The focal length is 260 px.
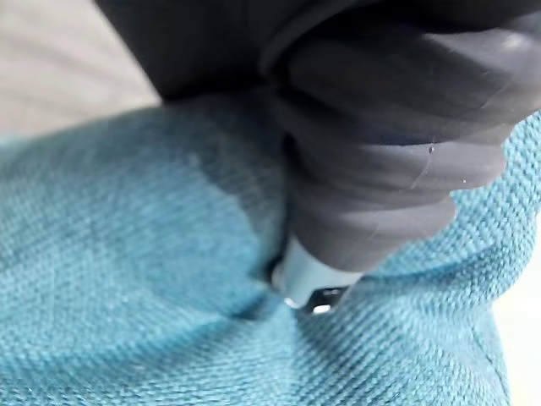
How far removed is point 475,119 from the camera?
59mm

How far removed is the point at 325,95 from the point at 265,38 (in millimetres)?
21

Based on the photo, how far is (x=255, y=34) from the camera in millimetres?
70

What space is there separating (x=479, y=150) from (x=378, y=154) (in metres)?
0.026

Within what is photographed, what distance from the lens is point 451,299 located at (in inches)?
3.43

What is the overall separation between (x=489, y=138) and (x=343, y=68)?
0.134ft

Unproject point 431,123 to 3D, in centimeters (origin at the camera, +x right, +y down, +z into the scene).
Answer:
(3.5, -2.1, 6.1)

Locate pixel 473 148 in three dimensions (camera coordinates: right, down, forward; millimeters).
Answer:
(50, -18, 67)

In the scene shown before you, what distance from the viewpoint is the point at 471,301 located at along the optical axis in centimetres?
8.6

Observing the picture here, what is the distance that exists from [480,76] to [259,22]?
0.052m

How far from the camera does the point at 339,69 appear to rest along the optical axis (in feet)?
0.201

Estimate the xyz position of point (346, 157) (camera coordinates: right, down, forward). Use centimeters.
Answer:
(1.8, -1.5, 6.7)

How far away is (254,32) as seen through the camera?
7.0 centimetres

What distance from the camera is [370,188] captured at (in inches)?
2.69

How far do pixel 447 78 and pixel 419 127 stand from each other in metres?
0.011

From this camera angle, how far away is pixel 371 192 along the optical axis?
6.9 centimetres

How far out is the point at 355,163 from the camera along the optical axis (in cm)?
6.7
